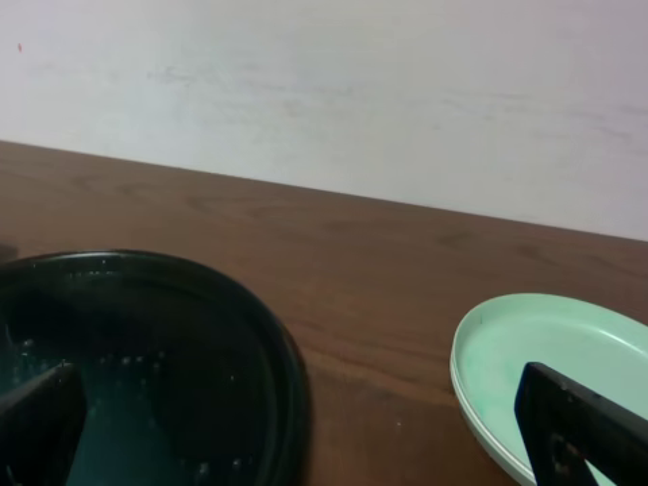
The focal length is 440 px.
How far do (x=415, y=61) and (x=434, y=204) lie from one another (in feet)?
0.608

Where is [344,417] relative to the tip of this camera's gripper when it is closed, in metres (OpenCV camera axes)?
(0.021, 0.084, 0.204)

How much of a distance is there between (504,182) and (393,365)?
330mm

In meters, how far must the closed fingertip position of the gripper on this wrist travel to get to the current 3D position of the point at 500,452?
0.215

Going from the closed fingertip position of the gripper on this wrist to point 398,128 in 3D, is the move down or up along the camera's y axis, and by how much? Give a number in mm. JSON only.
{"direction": "up", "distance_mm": 182}

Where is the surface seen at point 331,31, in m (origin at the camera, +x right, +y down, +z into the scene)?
(0.009, -0.261, 0.541)

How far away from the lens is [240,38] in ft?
1.878

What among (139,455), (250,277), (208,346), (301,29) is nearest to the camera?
(139,455)

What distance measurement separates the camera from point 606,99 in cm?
50.1

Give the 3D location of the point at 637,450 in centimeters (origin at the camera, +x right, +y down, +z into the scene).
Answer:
(4.5, 3.0, 6.6)

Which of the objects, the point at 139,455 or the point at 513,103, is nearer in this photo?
the point at 139,455

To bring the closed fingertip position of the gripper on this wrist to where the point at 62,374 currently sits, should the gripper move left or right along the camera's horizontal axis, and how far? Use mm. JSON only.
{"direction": "left", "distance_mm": 47}

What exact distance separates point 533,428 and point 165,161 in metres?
0.688

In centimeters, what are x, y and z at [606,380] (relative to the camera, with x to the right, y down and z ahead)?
(20.5, 10.0, 33.2)

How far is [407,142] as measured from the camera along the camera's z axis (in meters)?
0.577

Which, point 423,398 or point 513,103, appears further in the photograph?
point 513,103

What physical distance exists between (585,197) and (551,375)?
1.785 ft

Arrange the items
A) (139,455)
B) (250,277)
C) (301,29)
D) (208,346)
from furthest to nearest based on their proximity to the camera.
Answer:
1. (301,29)
2. (250,277)
3. (208,346)
4. (139,455)

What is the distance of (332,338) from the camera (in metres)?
0.368

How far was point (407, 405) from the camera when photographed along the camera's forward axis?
1.023 feet

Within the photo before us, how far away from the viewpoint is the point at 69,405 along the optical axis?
0.286 feet

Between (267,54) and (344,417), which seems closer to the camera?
(344,417)

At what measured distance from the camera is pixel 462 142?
0.560 m

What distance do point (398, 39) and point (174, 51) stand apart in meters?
0.311

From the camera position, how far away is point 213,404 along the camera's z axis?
292mm

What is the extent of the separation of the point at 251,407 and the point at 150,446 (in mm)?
67

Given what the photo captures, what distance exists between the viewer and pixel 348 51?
1.791 ft
